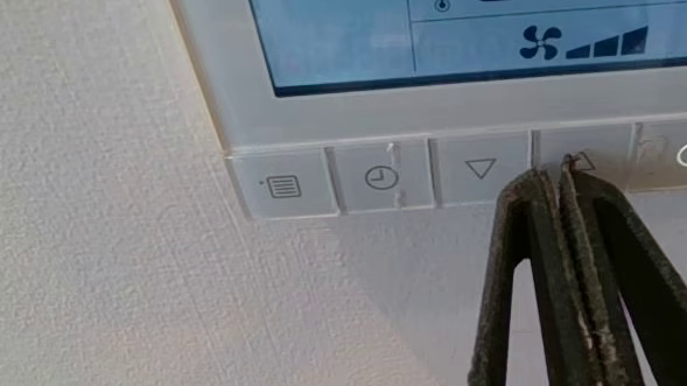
<question>Which is nearer to us in this shot, pixel (535, 130) or pixel (144, 193)?</question>
<answer>Pixel (535, 130).</answer>
<question>Pixel (672, 158) is how far from the camera (m)?</question>
<answer>0.109 meters.</answer>
<question>Find which of pixel (425, 89) and pixel (104, 158) lies farther from the camera.</question>
<answer>Pixel (104, 158).</answer>
<question>If I'm looking through this camera, how far away is pixel (125, 257) (m)?</question>
<answer>0.158 meters.</answer>
<question>Would pixel (28, 271) be more than 0.1 meters from the camera in this shot? (yes/no)</question>
<answer>Yes.</answer>
